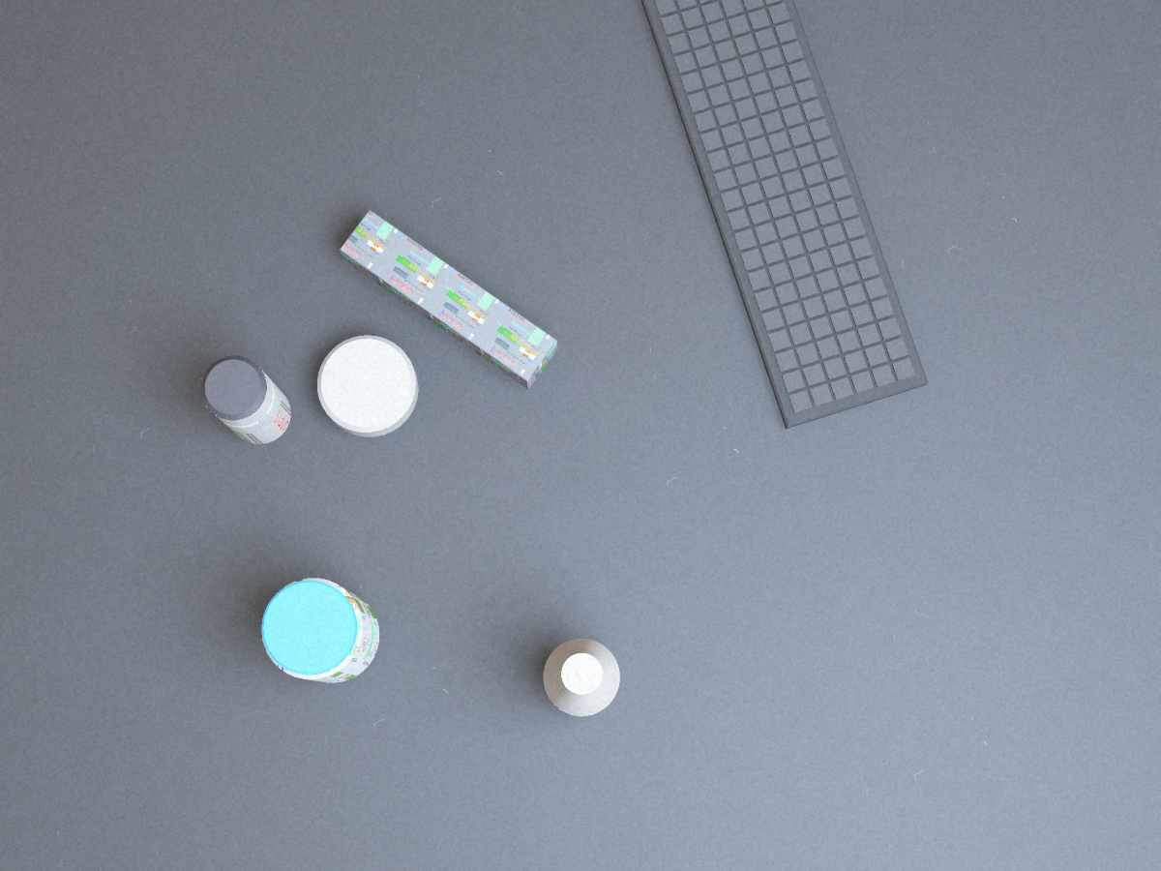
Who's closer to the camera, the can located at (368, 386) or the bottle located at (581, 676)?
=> the bottle
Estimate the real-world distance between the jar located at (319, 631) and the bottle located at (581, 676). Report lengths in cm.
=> 22 cm
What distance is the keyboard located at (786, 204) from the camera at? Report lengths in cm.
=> 160 cm
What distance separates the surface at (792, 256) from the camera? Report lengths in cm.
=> 159 cm
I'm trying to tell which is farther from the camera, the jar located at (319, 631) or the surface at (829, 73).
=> the surface at (829, 73)
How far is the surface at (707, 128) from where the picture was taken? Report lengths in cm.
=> 161 cm
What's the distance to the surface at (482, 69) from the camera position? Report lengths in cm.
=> 164 cm
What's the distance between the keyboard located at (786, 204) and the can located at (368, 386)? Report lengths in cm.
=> 40 cm
